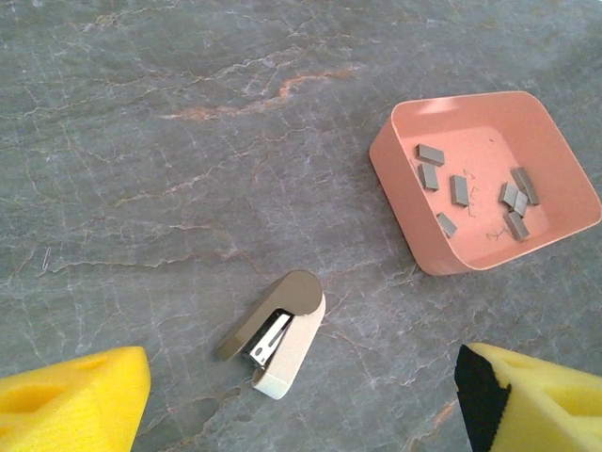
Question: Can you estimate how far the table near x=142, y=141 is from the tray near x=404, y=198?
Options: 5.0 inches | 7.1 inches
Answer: 7.1 inches

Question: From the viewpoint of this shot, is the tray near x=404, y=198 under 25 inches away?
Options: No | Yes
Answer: Yes

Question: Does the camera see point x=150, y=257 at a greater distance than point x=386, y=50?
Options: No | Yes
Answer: No

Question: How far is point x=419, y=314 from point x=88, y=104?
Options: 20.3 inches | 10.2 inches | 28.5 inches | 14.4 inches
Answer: 10.2 inches

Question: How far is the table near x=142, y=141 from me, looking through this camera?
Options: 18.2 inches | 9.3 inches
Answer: 9.3 inches

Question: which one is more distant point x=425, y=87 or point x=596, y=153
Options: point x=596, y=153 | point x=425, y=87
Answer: point x=596, y=153

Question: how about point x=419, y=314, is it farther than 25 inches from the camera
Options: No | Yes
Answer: No

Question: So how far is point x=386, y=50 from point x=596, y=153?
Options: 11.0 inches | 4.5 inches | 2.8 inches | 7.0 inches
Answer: 11.0 inches

